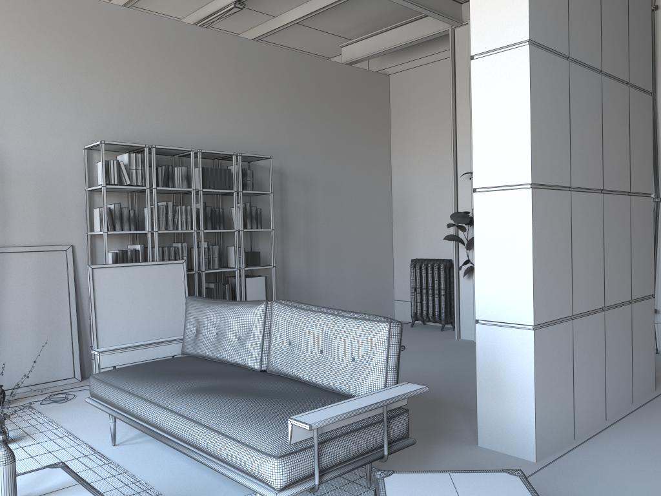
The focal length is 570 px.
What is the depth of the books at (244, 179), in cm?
647.3
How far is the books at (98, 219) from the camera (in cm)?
546.2
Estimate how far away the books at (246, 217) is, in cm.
649.3
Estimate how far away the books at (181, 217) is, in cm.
597.5
